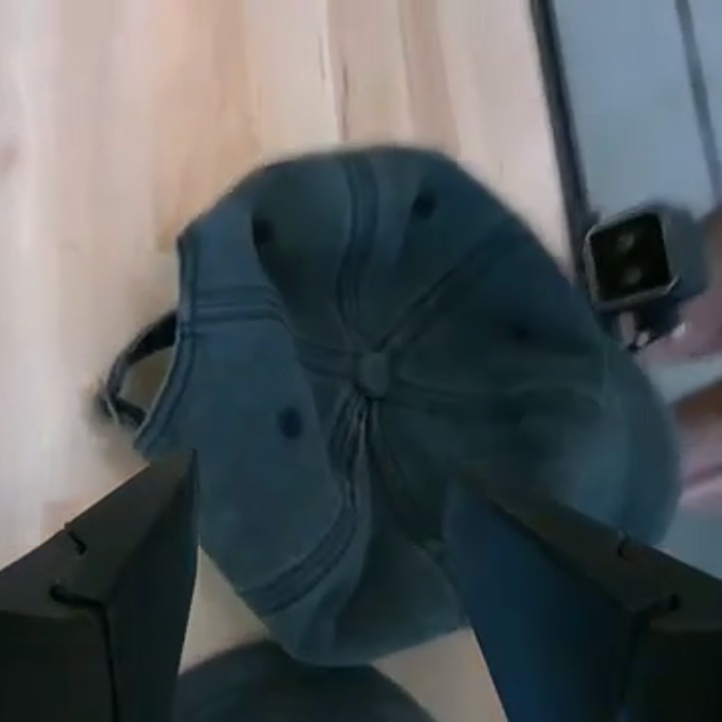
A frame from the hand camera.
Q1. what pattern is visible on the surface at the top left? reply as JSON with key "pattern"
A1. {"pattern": "wood grain"}

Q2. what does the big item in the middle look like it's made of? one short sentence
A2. It looks like it's made of washed cotton or denim-like fabric.

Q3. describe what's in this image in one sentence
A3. A faded blue baseball cap lies on a light wooden surface between two dark gripper fingers, with a small square device with a dark face at the right.

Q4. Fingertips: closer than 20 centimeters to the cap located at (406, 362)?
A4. Yes

